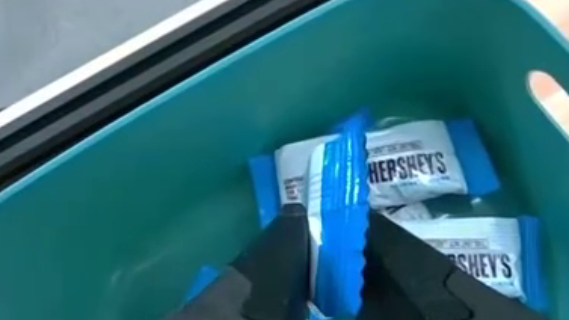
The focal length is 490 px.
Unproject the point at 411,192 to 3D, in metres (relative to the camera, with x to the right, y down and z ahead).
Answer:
(0.049, 0.012, 0.191)

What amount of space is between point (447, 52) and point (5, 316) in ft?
0.579

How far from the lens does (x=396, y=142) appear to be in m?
0.193

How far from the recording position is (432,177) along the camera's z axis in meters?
0.189

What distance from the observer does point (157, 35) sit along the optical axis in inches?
9.30

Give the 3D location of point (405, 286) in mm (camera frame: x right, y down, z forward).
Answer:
(17, 18, 70)

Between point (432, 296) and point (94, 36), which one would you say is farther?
point (94, 36)

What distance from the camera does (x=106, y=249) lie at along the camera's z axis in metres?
0.198

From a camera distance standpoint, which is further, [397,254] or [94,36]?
[94,36]

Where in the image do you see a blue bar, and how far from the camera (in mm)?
[340, 218], 87 mm

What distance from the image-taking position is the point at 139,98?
230 mm

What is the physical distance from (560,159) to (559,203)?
0.020 meters

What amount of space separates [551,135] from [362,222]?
109 millimetres

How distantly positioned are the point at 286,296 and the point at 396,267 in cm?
1.9

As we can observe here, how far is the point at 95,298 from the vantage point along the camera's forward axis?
0.202m

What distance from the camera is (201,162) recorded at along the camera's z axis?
0.615 feet

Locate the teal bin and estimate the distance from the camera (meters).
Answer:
(175,135), 0.168 meters

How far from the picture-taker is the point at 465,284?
6.9cm

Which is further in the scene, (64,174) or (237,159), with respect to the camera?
(237,159)
